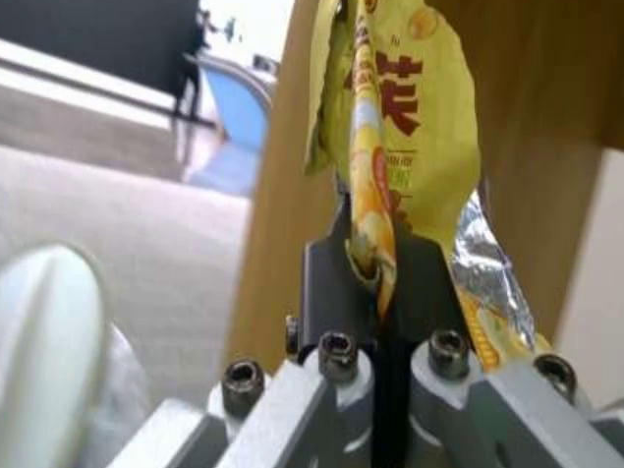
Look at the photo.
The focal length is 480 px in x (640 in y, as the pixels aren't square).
Determine the distance from the surface at [437, 286] to the surface at [400, 14].
[1] 3.3 cm
[2] 11.2 cm
[3] 7.5 cm
[4] 5.0 cm
[3] 7.5 cm
Work out how far the surface at [412, 116] is from the camera's viewpoint.
[1] 14.8 cm
[2] 26.6 cm
[3] 47.7 cm
[1] 14.8 cm
The surface at [350, 94] — depth?
[1] 7.5 cm
[2] 15.1 cm
[2] 15.1 cm
Range to the surface at [400, 14]?
[1] 9.9 cm
[2] 15.4 cm
[2] 15.4 cm
Which one's further back, the surface at [487, 140] or the surface at [277, 289]?
[1] the surface at [487, 140]
[2] the surface at [277, 289]
[1] the surface at [487, 140]
